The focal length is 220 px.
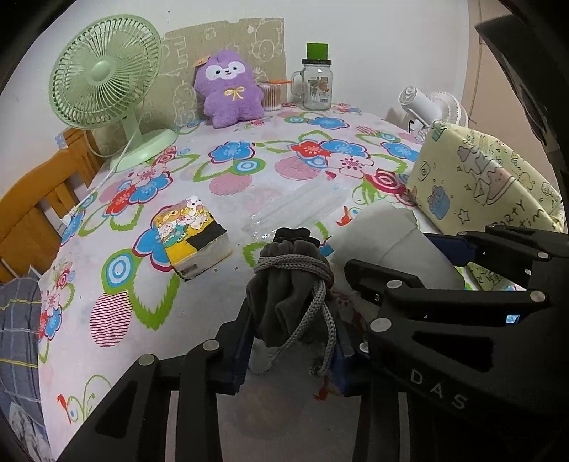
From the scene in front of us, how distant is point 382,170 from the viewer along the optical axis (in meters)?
0.27

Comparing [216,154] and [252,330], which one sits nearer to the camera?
[252,330]

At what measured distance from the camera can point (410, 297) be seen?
7.1 cm

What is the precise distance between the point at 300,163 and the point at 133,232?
9.05 inches

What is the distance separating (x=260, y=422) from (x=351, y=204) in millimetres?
210

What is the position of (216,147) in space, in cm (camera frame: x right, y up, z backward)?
(-12.2, 17.6, -33.8)

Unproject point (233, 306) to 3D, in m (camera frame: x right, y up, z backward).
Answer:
(-0.039, -0.042, -0.152)

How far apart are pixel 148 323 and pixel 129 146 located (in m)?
0.41

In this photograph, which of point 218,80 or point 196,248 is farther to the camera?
point 218,80

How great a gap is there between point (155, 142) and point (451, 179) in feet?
1.62

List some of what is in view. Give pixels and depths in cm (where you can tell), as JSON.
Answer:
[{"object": "grey drawstring pouch", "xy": [290, 284], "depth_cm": 10.5}, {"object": "green desk fan", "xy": [106, 85]}, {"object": "flowered tablecloth", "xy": [117, 320], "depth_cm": 13.9}, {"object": "yellow cartoon tissue pack", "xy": [192, 238], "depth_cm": 16.4}, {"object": "glass mug jar", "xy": [316, 85]}, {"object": "purple plush toy", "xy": [231, 92], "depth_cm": 37.4}]

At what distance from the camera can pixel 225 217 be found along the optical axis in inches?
8.44

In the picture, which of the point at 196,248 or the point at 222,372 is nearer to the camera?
the point at 222,372

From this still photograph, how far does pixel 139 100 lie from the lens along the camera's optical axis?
0.26 meters

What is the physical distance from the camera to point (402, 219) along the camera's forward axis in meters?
0.13

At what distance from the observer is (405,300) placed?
0.235 ft

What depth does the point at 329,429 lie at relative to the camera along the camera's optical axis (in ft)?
0.31

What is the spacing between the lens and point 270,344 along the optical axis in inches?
3.76
